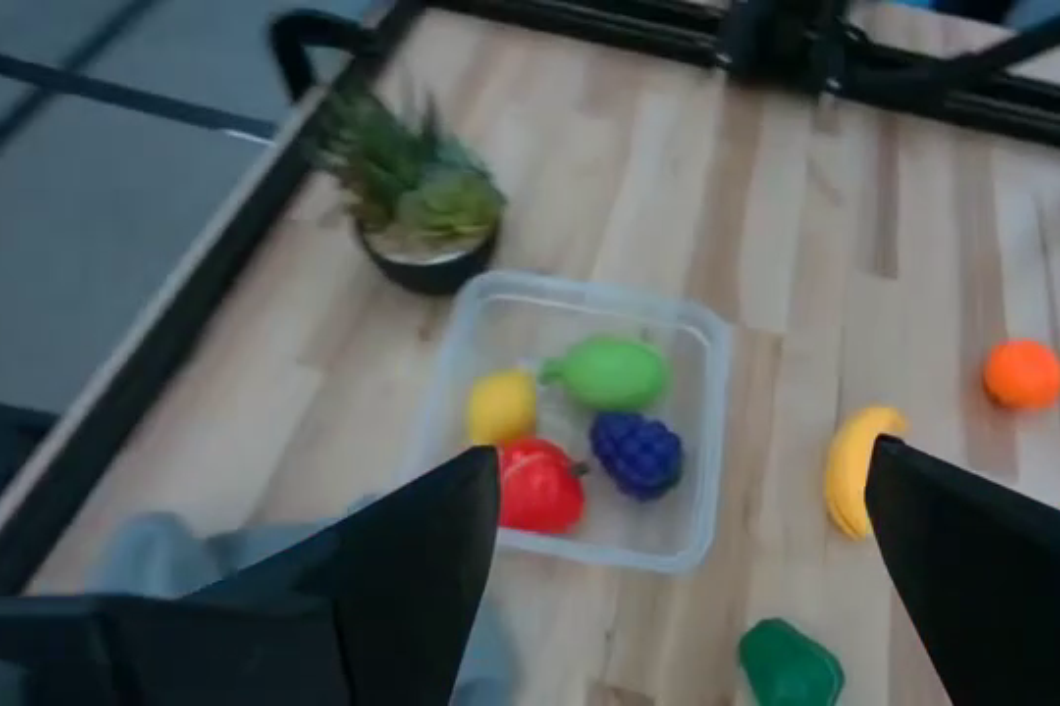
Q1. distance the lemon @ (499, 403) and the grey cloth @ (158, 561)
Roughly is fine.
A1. About 7 inches

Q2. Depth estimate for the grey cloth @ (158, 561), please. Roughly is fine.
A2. About 12 inches

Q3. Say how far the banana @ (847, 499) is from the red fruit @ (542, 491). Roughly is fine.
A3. About 8 inches

